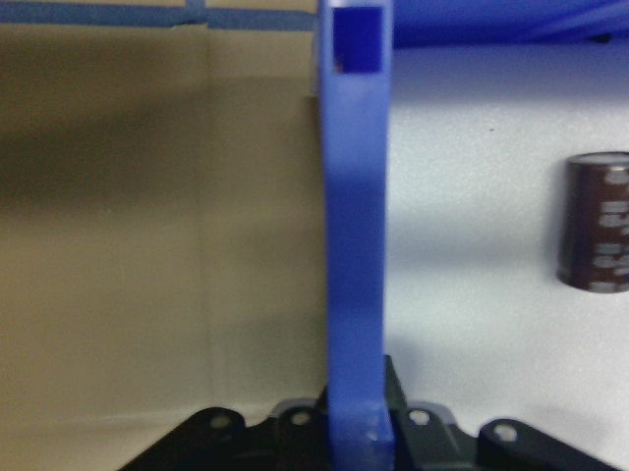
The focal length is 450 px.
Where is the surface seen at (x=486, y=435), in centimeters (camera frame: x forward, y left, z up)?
(11.0, -4.1, -4.8)

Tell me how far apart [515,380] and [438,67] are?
16.5 cm

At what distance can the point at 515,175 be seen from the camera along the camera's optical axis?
21.4 cm

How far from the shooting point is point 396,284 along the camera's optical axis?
22.4 centimetres

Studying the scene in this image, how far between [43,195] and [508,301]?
230mm

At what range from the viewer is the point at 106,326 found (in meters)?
0.225

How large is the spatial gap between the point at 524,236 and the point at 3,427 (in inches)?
10.88

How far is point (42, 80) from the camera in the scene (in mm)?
200

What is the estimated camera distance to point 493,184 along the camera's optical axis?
21.4cm

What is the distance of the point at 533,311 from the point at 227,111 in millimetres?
180

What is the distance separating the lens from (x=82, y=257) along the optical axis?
0.716 ft

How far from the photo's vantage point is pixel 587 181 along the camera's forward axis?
20.3 centimetres

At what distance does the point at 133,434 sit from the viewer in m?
0.237

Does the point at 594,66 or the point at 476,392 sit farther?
the point at 476,392

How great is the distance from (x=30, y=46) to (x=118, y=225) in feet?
0.279

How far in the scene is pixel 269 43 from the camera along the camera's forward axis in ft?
0.679

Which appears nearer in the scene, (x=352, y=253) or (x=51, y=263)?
(x=352, y=253)

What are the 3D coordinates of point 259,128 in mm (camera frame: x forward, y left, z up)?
(213, 27, 51)

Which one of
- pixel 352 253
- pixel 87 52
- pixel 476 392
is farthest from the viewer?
pixel 476 392

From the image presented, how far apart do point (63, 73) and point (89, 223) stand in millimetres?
68

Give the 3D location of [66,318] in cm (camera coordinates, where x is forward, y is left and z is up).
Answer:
(22.2, 12.3, -4.0)

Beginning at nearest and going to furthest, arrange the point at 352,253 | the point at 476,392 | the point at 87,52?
the point at 352,253 → the point at 87,52 → the point at 476,392
